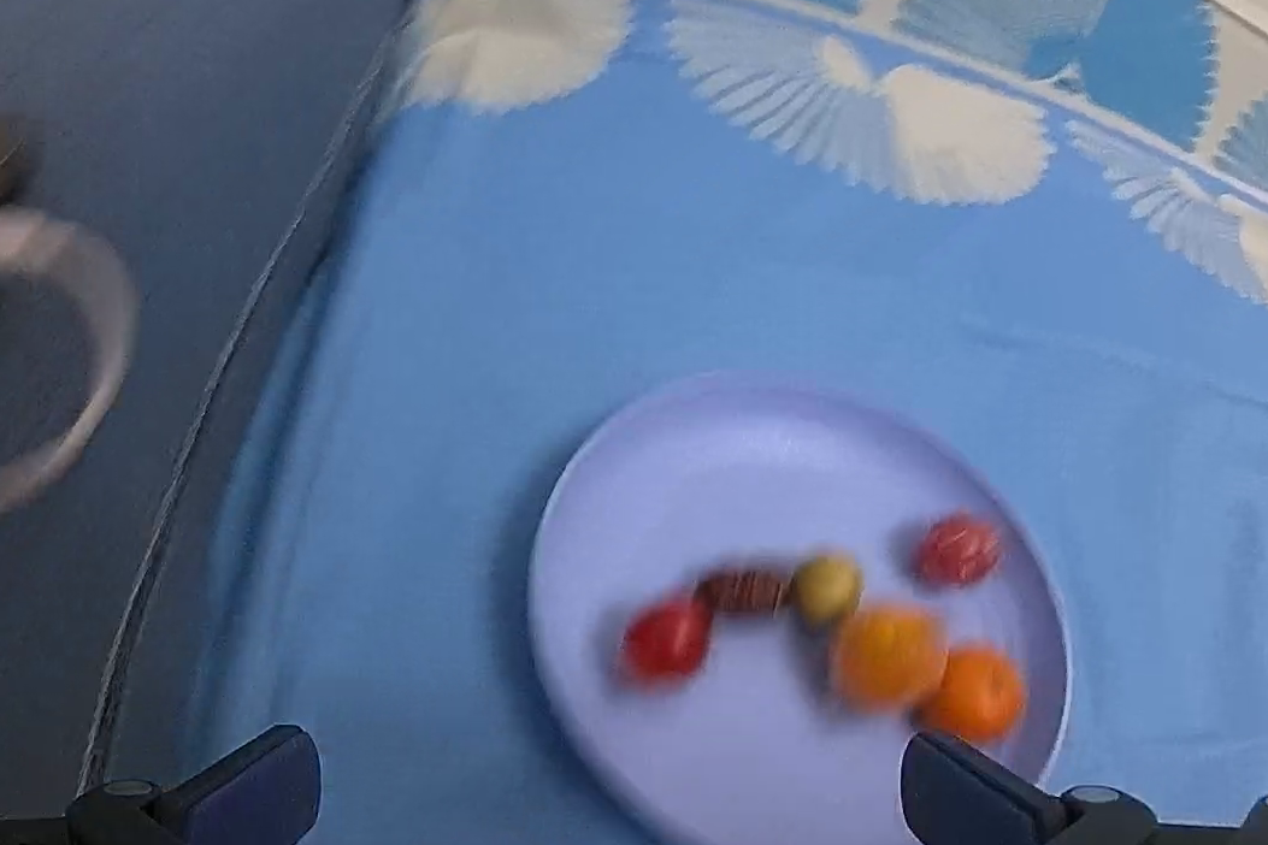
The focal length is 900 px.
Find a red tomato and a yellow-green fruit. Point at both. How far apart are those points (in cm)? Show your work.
Red tomato: pixel (666, 640), depth ≈ 27.5 cm
Yellow-green fruit: pixel (826, 586), depth ≈ 30.2 cm
Difference in the image plane ≈ 5.8 cm
Depth difference = 30.2 - 27.5 = 2.7 cm
Distance = √(difference in the image plane² + depth difference²) = √(5.8² + 2.7²) = 6.4 cm
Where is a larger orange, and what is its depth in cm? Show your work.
Position in the image: (886, 651)
Edge pixels: (887, 604), (887, 709)
Apparent span = 709 - 604 = 105 px
Actual span ≈ 3.5 cm
Depth = focal length × actual span / apparent span = 900 × 3.5 / 105 = 30.0 cm
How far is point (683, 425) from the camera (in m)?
0.337
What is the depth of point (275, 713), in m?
0.261
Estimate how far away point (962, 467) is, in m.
0.342
